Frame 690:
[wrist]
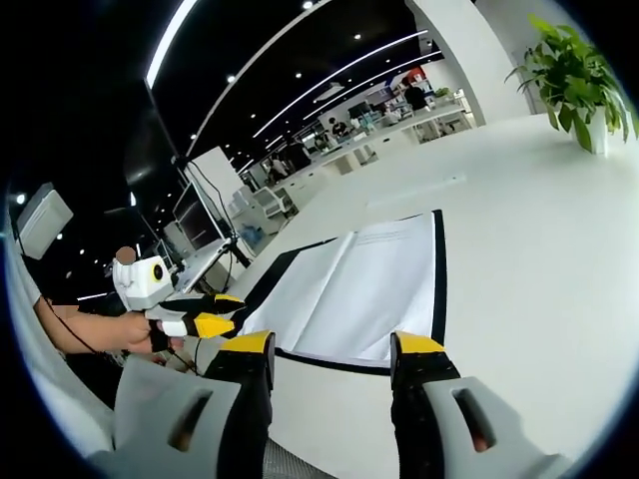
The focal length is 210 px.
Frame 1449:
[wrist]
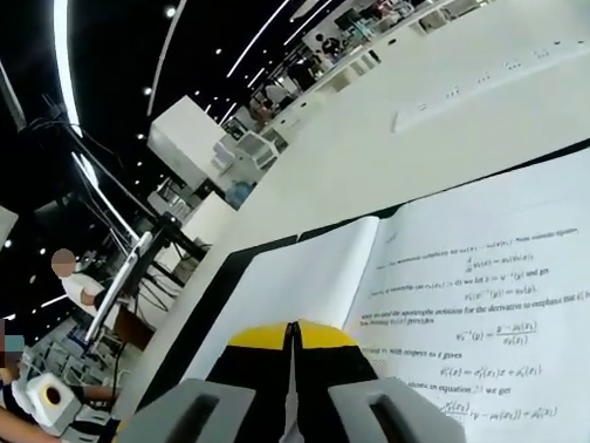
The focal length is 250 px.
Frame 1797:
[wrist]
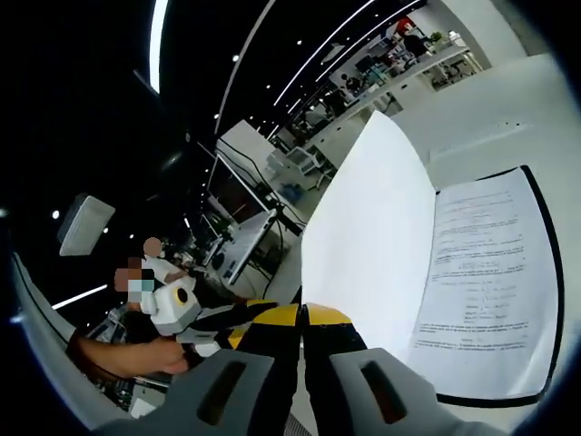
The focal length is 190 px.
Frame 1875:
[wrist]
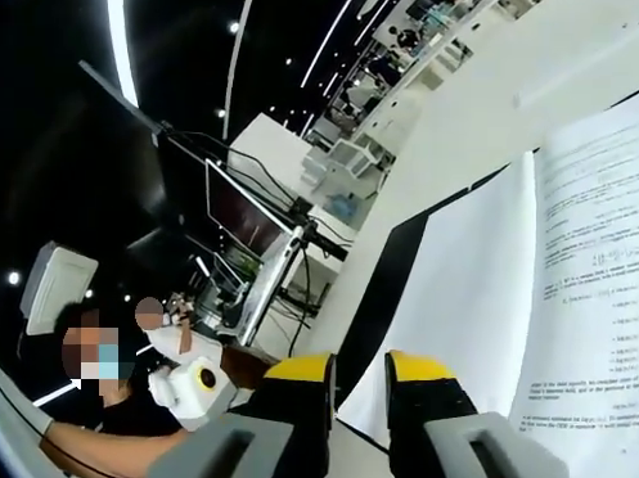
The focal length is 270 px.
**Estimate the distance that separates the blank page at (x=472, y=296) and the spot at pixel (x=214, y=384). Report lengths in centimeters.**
Around 27.1cm.

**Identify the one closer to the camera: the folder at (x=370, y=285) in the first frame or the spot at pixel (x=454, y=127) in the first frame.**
The folder at (x=370, y=285) in the first frame.

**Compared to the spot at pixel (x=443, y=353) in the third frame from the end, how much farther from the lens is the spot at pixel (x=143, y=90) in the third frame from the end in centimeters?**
Around 292.8cm.

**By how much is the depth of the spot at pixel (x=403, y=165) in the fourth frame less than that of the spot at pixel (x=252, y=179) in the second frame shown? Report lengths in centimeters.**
297.0cm.

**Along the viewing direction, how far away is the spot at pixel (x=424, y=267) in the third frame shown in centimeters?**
Around 19.7cm.

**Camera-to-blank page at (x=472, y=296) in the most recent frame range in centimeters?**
Around 19.9cm.

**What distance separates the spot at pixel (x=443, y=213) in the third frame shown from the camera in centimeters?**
Around 23.3cm.

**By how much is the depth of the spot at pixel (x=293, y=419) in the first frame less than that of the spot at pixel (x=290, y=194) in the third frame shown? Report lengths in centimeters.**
370.3cm.

